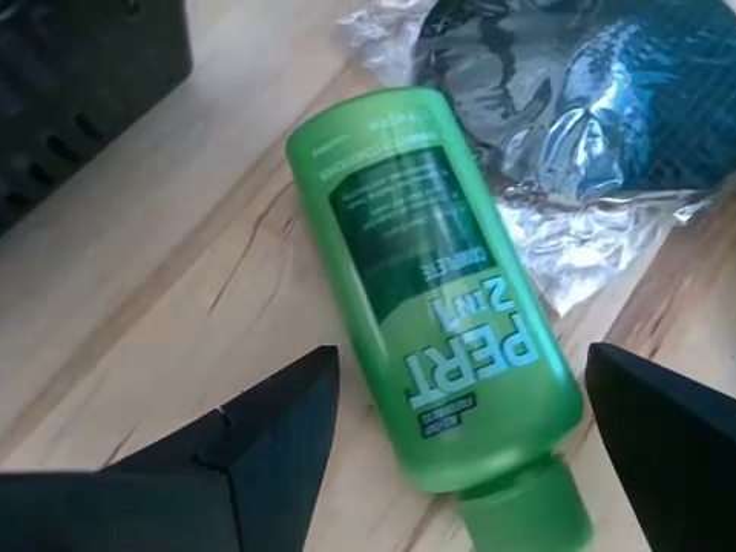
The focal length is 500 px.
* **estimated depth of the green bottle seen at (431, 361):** 9.0 cm
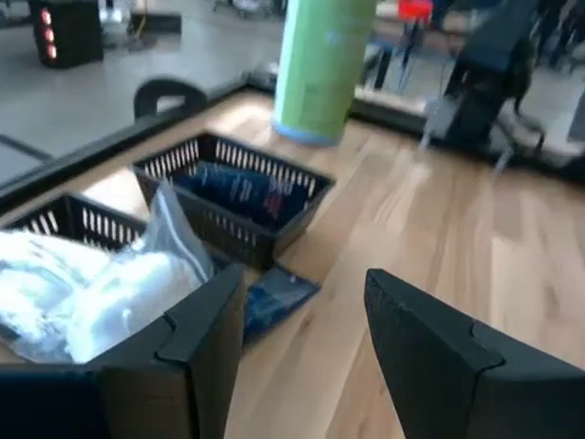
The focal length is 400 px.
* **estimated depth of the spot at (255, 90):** 68.3 cm
